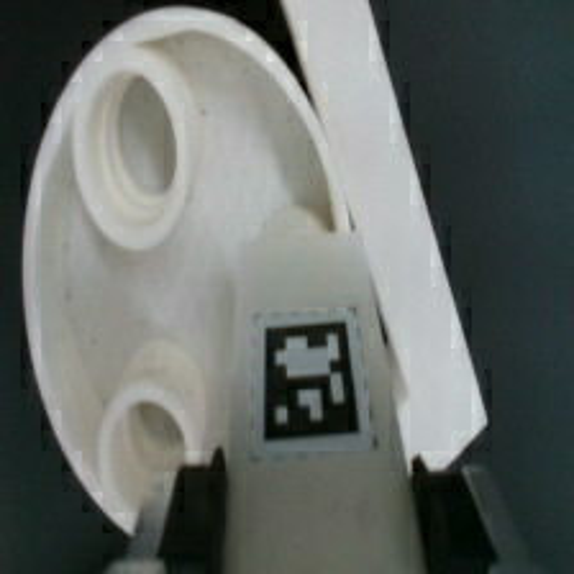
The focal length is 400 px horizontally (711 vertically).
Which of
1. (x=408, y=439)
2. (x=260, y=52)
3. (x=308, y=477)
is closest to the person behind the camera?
(x=308, y=477)

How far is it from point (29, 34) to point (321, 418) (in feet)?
0.432

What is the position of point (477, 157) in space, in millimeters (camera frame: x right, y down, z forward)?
(70, -26, 153)

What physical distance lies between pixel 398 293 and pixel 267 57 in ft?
0.189

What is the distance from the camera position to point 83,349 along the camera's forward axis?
14.8 centimetres

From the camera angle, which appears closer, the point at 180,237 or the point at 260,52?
the point at 260,52

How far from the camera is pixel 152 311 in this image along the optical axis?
15.0 cm

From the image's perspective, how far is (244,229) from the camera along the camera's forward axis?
0.146 meters

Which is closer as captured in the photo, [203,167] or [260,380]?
[260,380]

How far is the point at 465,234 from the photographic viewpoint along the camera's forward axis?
0.514ft

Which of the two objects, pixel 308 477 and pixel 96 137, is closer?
pixel 308 477

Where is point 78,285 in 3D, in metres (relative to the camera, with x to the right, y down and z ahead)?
(-0.076, 0.001, 0.145)

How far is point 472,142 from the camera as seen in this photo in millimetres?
152

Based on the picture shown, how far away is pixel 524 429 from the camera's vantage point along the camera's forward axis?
0.170 m

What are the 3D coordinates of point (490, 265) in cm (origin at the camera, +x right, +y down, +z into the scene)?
(7.8, -0.4, 15.9)

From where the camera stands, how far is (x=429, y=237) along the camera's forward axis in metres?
0.127

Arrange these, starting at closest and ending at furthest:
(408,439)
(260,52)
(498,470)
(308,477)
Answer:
(308,477), (260,52), (408,439), (498,470)

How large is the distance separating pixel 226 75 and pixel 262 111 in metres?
0.014

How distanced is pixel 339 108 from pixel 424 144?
1.85 inches

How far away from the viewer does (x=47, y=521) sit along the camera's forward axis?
17.0 centimetres

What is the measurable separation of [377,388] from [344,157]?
0.054 m

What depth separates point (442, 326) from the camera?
132 mm

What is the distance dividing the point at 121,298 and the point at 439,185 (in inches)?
4.75
